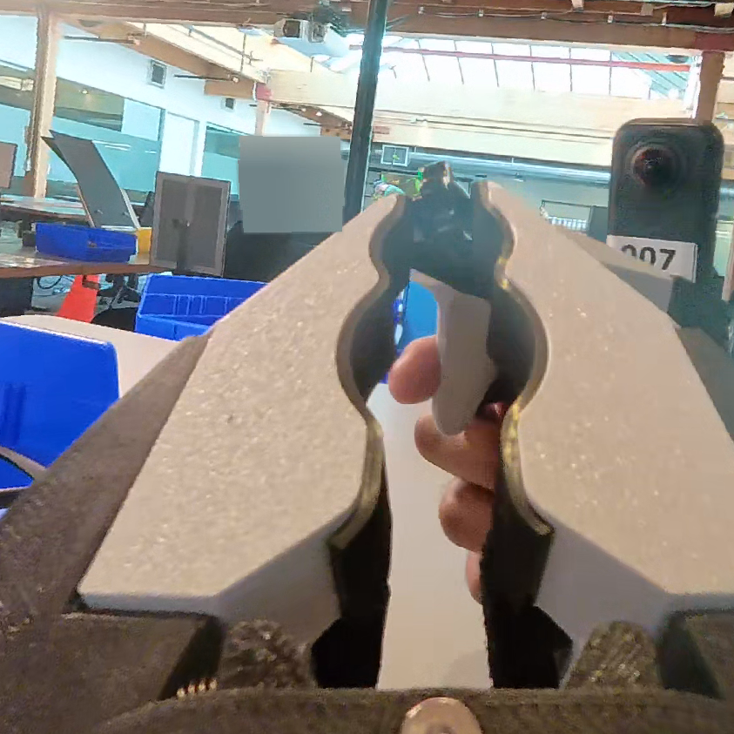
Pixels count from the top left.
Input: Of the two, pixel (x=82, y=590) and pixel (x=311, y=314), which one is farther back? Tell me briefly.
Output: Pixel (x=311, y=314), I'd say.
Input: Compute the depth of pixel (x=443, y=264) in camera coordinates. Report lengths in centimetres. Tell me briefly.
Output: It's roughly 14.2 centimeters from the lens.
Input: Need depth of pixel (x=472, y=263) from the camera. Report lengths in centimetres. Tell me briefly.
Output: Estimated at 13.8 centimeters.
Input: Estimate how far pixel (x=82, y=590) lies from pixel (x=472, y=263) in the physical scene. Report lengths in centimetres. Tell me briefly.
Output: Approximately 9.2 centimeters.
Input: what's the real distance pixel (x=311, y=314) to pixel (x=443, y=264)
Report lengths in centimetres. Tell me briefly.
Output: About 5.0 centimeters.
